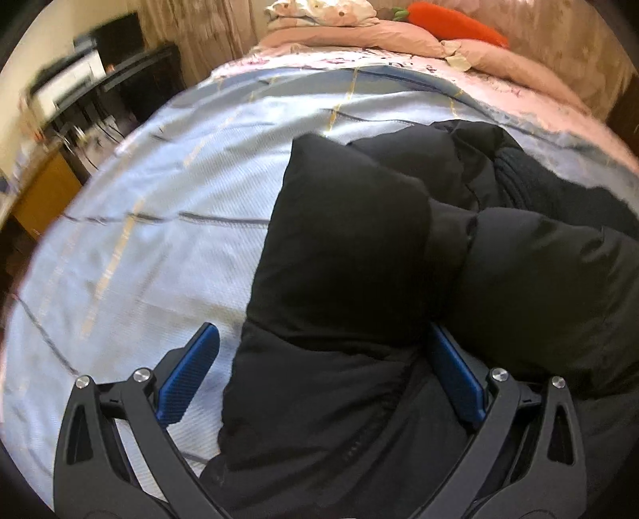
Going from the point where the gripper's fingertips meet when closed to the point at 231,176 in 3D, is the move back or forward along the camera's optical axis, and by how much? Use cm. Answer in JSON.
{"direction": "forward", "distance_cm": 6.5}

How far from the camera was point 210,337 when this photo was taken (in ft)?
0.330

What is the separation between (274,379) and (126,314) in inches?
5.19

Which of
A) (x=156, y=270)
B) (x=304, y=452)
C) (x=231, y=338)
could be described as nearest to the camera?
(x=304, y=452)

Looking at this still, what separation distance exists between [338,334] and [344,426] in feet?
0.113

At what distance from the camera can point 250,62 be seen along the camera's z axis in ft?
1.769

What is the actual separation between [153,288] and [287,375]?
0.123 meters

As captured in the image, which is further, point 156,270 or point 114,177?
point 114,177

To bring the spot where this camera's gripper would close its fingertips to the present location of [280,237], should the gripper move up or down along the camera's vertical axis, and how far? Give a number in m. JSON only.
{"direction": "up", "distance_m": 0.042}

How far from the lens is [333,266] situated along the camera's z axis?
0.087 meters

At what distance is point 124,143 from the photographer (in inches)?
13.01

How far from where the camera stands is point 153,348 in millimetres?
119

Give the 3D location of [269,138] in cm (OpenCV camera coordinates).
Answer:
(-4.9, -11.6, 22.1)

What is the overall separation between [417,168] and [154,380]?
0.161 meters

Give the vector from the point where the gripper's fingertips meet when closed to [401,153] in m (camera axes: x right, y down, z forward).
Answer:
(0.050, -0.096, 0.003)

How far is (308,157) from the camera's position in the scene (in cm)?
9.8

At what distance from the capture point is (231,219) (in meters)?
0.168

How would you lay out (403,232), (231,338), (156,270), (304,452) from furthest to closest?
(156,270), (231,338), (403,232), (304,452)

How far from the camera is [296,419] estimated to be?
2.68 inches

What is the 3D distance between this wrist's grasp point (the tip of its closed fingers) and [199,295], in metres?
0.074

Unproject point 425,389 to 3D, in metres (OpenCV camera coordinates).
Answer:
(0.043, 0.054, 0.082)

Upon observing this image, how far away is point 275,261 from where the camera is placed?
9.4 centimetres

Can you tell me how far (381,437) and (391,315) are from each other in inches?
1.86

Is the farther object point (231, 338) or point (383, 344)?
point (231, 338)

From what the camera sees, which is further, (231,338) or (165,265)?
(165,265)

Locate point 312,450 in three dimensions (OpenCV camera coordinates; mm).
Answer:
(-2, 63, 60)

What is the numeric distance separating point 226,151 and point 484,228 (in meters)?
0.230
